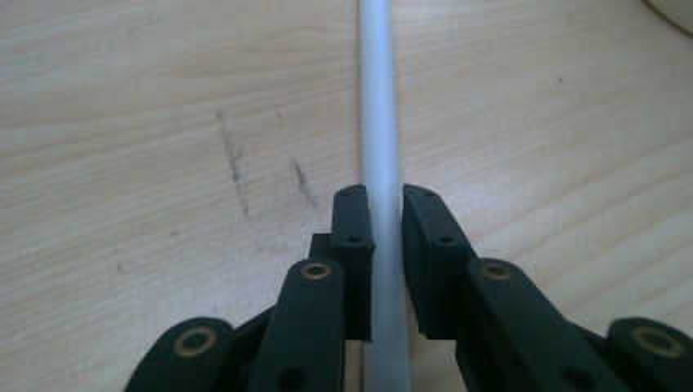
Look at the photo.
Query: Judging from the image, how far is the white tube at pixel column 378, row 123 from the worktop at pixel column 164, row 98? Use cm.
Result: approximately 8.4cm
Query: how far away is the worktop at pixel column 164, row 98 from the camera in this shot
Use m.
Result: approximately 0.136m
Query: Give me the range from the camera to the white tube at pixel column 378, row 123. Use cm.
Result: approximately 11.4cm
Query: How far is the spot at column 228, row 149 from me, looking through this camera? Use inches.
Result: approximately 5.0in
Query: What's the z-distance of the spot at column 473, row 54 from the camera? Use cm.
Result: approximately 14.3cm
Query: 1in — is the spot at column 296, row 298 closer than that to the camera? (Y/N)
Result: N
